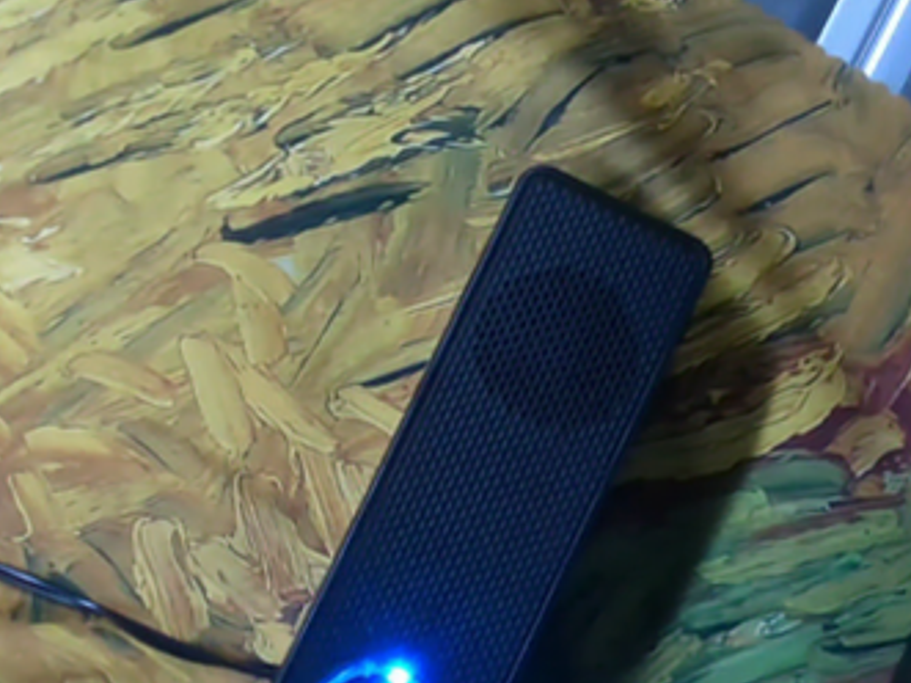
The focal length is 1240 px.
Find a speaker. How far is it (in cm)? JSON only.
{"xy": [400, 676], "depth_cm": 32.8}
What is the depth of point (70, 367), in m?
0.385
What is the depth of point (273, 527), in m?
0.383
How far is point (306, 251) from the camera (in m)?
0.387
